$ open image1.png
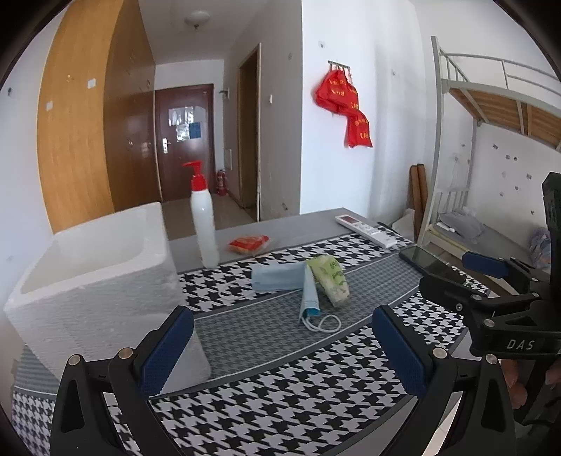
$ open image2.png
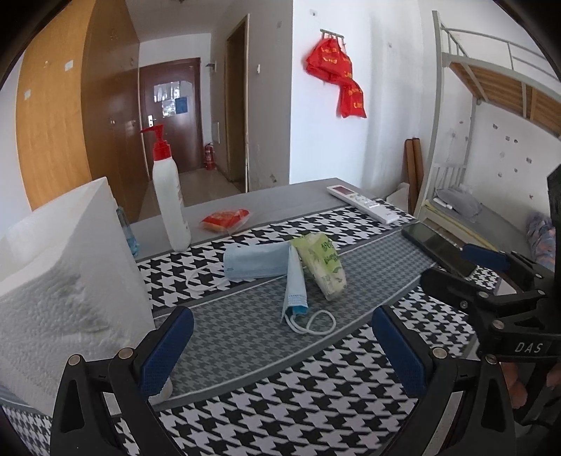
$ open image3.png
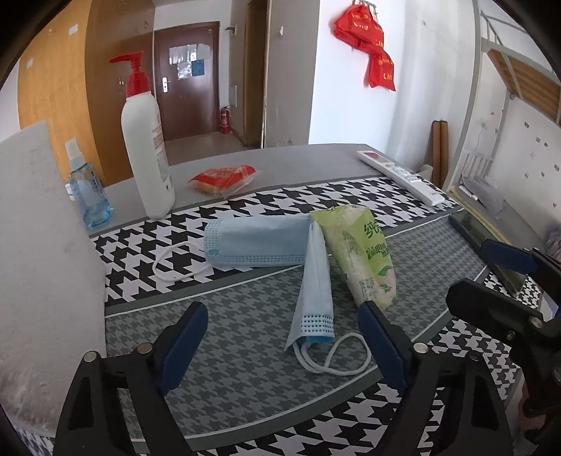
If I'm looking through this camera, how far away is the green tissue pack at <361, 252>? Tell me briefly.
Looks like 0.14 metres.
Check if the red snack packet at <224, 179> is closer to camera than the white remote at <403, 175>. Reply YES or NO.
YES
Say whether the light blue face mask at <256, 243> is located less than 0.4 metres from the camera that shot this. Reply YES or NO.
YES
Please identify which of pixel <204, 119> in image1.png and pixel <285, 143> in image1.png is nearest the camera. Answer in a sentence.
Pixel <285, 143> in image1.png is closer.
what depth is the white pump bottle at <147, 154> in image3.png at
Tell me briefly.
0.18 metres from the camera.
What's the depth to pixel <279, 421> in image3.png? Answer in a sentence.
It's 0.10 metres away.
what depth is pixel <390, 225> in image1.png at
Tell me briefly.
Around 2.02 metres.
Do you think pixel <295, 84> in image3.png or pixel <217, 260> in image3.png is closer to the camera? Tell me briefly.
Going with pixel <217, 260> in image3.png.
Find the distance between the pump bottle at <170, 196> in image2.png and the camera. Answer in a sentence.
It's about 0.27 metres away.
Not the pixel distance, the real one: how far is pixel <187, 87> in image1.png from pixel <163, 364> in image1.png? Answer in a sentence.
I get 4.02 metres.
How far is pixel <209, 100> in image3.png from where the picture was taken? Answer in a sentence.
That's 2.77 metres.
